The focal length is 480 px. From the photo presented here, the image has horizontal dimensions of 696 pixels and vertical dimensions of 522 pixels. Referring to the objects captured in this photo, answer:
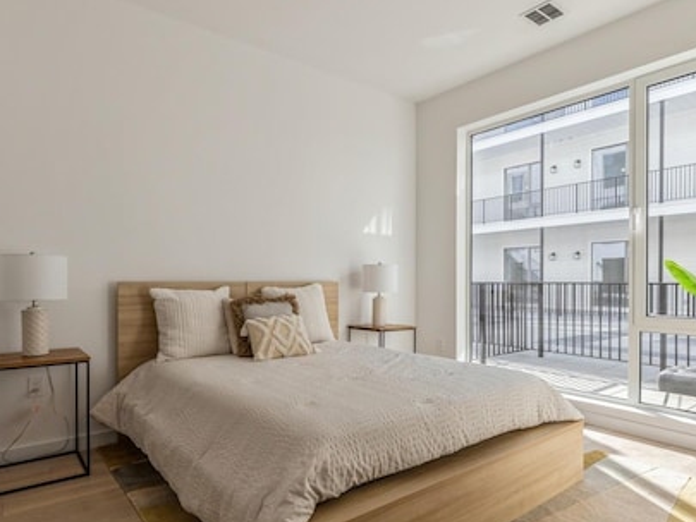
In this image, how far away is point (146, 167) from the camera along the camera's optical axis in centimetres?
317

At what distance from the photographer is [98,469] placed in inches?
101

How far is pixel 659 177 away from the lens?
3266 millimetres

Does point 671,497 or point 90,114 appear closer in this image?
point 671,497

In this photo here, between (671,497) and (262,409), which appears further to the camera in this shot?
(671,497)

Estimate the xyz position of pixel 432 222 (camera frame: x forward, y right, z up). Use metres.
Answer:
(4.66, 0.82, 0.36)

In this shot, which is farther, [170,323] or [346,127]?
[346,127]

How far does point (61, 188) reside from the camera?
2863mm

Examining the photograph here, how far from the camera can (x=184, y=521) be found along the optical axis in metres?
2.01

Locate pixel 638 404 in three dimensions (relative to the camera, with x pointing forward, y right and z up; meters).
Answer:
(3.25, 2.05, -1.02)

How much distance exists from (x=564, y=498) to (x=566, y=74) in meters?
2.96

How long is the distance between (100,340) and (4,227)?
32.1 inches

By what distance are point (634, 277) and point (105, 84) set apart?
3703 mm

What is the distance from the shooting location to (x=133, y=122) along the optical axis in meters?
3.13

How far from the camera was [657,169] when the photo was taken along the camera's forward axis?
3278mm

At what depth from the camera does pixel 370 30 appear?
3.46 metres

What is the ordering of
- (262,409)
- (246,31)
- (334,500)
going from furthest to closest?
(246,31) → (262,409) → (334,500)

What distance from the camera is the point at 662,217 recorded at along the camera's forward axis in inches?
127

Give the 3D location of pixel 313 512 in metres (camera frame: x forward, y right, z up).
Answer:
(1.41, -0.11, -0.77)

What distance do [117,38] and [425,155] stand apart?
277 cm

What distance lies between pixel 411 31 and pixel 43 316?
2968mm

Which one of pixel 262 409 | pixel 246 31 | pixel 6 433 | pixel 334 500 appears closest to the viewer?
pixel 334 500

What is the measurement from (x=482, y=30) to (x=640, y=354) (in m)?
2.54
